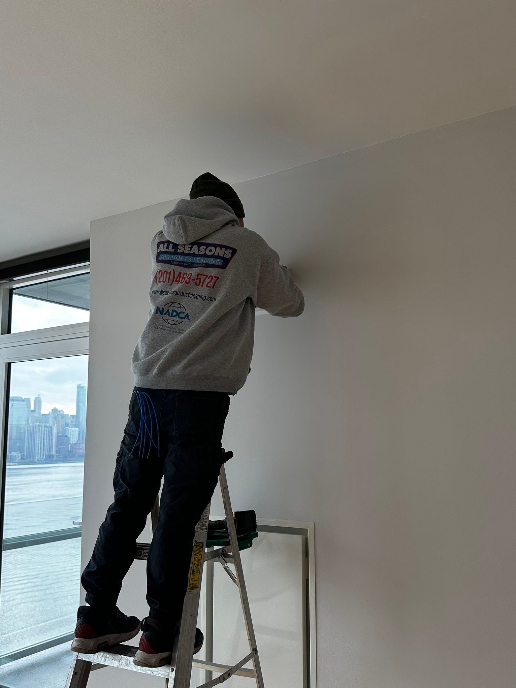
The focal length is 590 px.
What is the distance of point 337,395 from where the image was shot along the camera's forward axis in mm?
2263

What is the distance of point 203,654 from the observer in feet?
7.94

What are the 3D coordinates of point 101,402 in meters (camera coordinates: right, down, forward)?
(-0.77, 0.29, 2.91)

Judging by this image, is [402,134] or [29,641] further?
[29,641]

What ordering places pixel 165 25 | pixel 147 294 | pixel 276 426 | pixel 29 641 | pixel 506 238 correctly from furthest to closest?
1. pixel 29 641
2. pixel 147 294
3. pixel 276 426
4. pixel 506 238
5. pixel 165 25

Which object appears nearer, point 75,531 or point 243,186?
point 243,186

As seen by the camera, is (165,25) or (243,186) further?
(243,186)

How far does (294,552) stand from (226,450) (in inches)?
20.7

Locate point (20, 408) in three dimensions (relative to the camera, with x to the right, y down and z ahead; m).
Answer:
(-1.45, 0.40, 3.65)

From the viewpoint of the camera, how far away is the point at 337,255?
2.35 metres

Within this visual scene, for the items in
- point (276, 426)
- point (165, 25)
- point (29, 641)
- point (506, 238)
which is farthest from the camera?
point (29, 641)

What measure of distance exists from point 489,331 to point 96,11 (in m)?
1.54

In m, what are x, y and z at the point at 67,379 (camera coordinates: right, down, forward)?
(-1.09, 0.20, 3.41)

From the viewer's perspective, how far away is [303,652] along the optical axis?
2.18 metres

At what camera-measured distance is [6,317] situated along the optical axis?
3833mm

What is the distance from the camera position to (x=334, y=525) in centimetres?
220

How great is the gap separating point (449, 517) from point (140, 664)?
1.08 m

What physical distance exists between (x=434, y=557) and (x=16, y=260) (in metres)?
2.99

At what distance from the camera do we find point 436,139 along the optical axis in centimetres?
219

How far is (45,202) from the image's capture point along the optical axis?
2899 millimetres

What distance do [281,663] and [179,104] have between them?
2073mm

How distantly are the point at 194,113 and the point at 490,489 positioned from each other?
164 centimetres

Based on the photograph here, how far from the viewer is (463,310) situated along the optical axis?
80.8 inches
